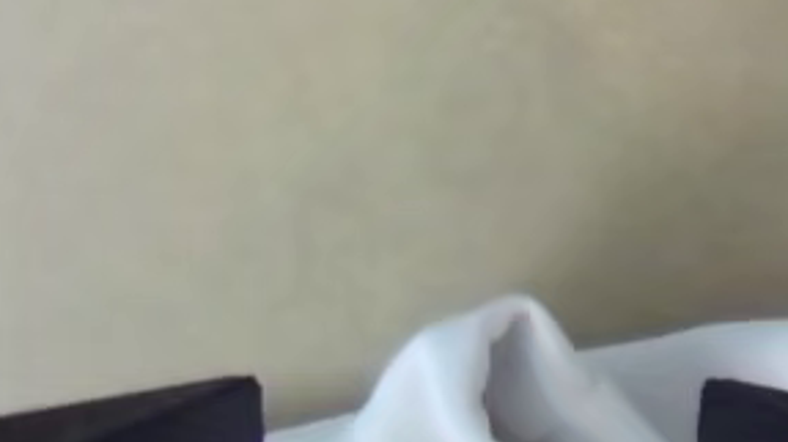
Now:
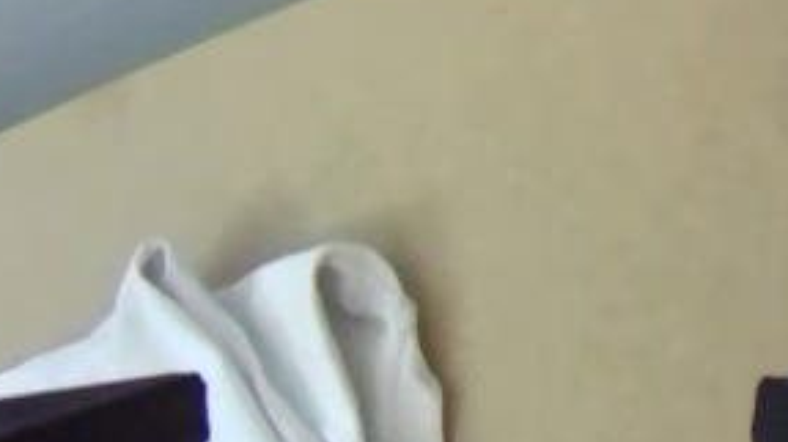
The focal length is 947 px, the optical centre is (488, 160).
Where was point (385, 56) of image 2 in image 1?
[262, 4]
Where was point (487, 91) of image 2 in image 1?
[478, 117]
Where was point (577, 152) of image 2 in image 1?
[671, 283]
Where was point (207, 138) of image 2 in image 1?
out of view
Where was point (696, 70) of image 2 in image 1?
out of view
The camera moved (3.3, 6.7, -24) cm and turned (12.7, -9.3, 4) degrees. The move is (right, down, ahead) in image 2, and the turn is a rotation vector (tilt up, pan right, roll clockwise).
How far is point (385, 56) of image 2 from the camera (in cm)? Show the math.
In image 1: (262, 4)
Lens distortion: small
With the camera's turn undone = (262, 4) rotated by (-12.7, 9.3, -4) degrees = (419, 227)
Parallax in y = 227 − 56 = 171 px
Pixels from centre = 227 − 160 = 67 px
Depth = (focal length × move down − pixels from centre × move ahead) / parallax = (947 × 6.7 − 67 × (-24)) / 171 = (6344.9 − (-1608)) / 171 = 7952.9 / 171 = 46.5 cm
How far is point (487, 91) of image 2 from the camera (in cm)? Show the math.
In image 1: (478, 117)
Lens distortion: small
With the camera's turn undone = (478, 117) rotated by (-12.7, 9.3, -4) degrees = (639, 325)
Parallax in y = 325 − 91 = 234 px
Pixels from centre = 325 − 160 = 165 px
Depth = (focal length × move down − pixels from centre × move ahead) / parallax = (947 × 6.7 − 165 × (-24)) / 234 = (6344.9 − (-3960)) / 234 = 10304.9 / 234 = 44.0 cm
